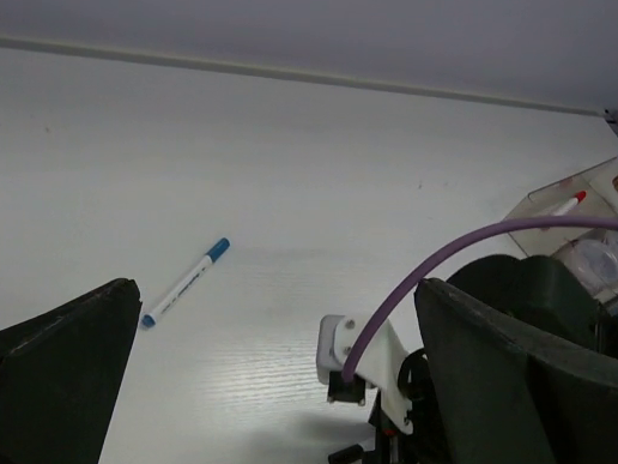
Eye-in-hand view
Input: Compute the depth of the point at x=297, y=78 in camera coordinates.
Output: approximately 72.7 cm
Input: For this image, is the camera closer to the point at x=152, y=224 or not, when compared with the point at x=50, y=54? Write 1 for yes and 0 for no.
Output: 1
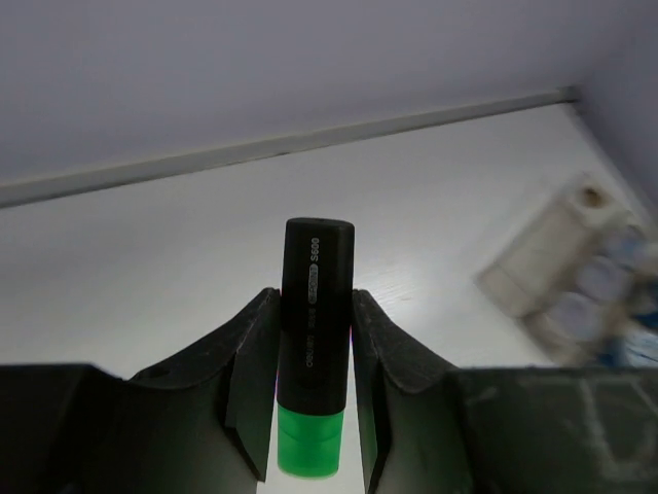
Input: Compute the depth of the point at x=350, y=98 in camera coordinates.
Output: approximately 57.8 cm
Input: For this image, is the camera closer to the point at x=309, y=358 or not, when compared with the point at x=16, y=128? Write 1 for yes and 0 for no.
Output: 1
